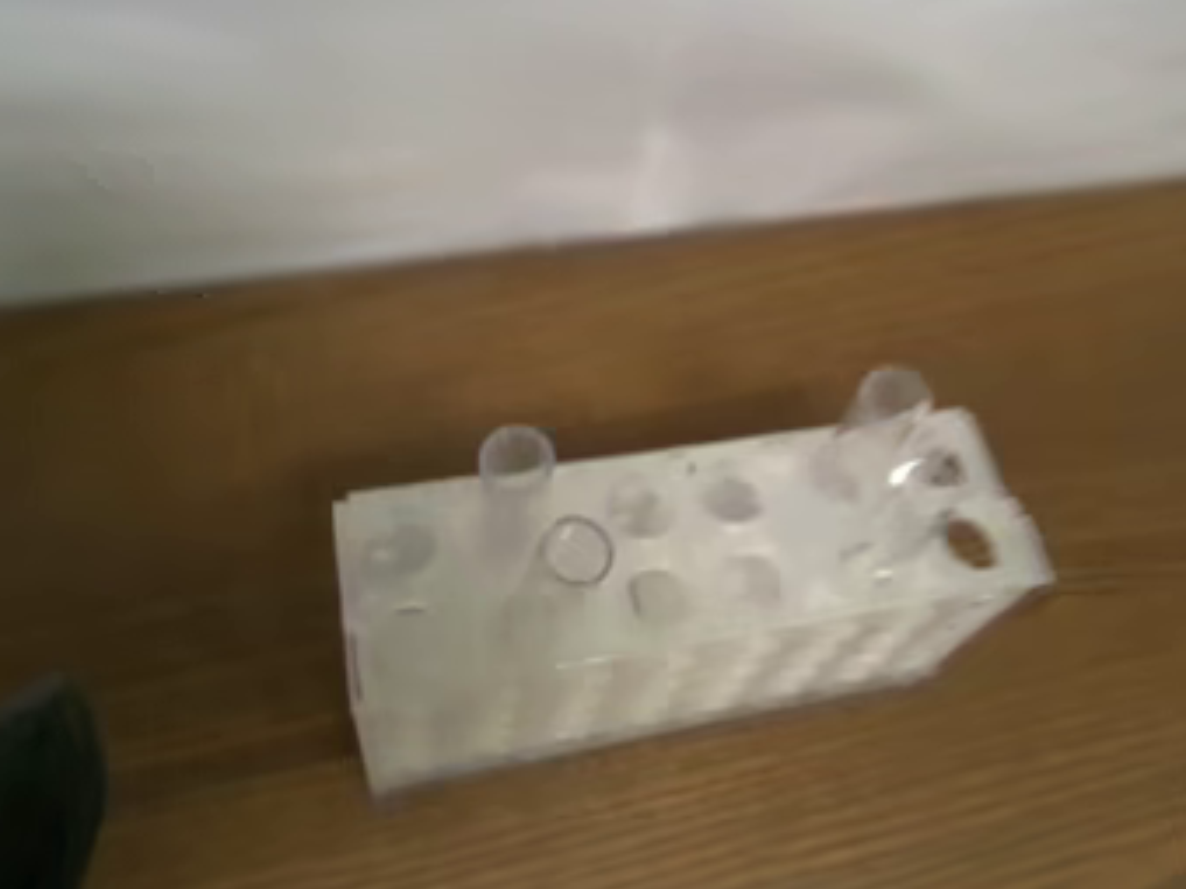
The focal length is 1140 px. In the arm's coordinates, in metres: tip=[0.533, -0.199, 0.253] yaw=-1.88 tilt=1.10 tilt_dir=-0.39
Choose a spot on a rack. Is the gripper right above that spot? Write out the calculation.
Rack: pixel (687, 628)
Where the gripper would land: below the picture
Error right in the picture ≈ 0.033 m
Error up in the picture ≈ 0.079 m
Picture right, in the arm's axes = (cos(yaw), sin(yaw)) = (cos(-1.88), sin(-1.88)) = (-0.304, -0.953)
Picture up, in the arm's axes = (-sin(yaw), cos(yaw)) = (0.953, -0.304)
Move = error right × picture right + error up × picture up = 0.033 × (-0.304, -0.953) + 0.079 × (0.953, -0.304) = (0.065, -0.055) m
Goal = tip + move = (0.533, -0.199) + (0.065, -0.055) = (0.598, -0.254) m
Distance to move = √(0.065² + (-0.055)²) = 0.085 m
Lined up (within 0.02 m)? 0.085 ≥ 0.02, so no
